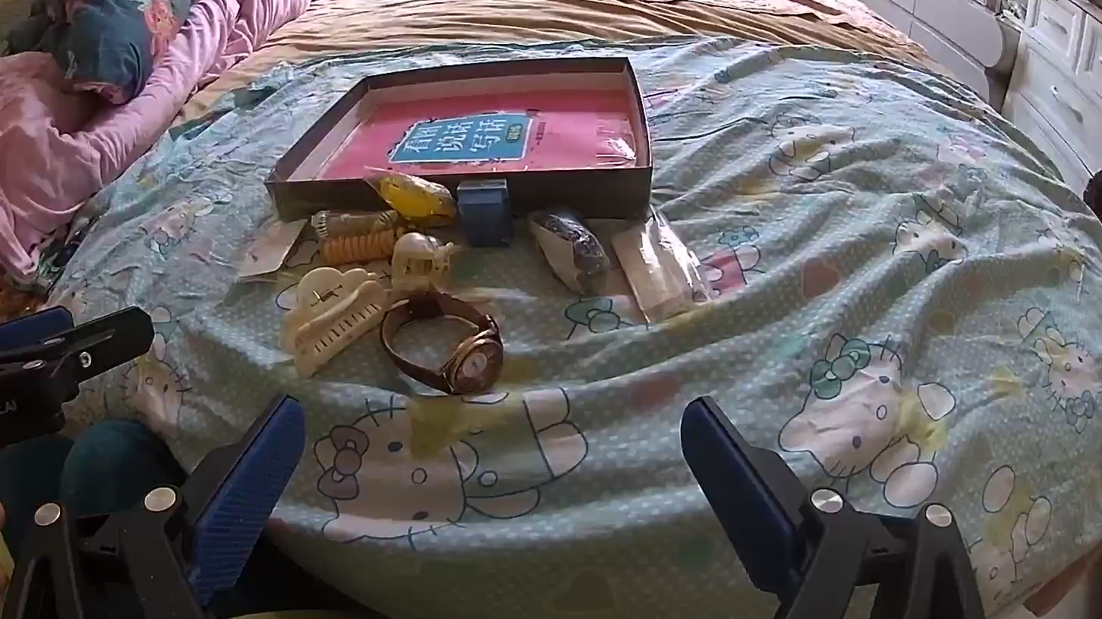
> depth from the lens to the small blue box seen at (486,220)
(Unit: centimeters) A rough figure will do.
Around 30 cm.
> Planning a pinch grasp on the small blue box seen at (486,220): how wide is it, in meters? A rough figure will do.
Looks like 0.03 m.
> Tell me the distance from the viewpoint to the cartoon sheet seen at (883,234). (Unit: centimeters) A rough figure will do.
Depth: 25 cm.
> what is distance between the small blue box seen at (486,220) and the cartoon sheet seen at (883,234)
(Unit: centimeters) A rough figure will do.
Around 29 cm.
